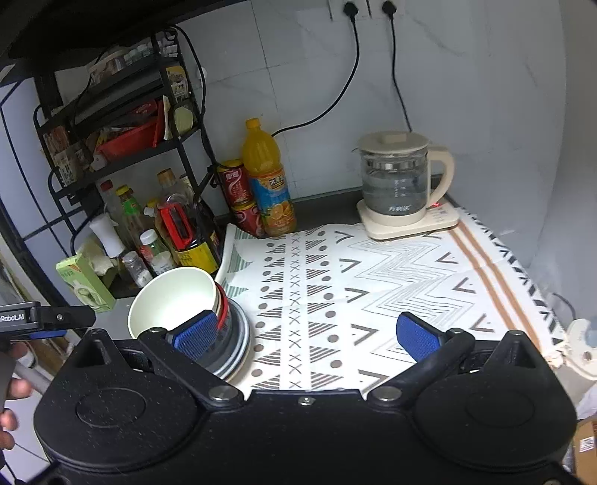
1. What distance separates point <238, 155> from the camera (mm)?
634 mm
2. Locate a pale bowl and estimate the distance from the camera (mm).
<175, 298>, 421 mm
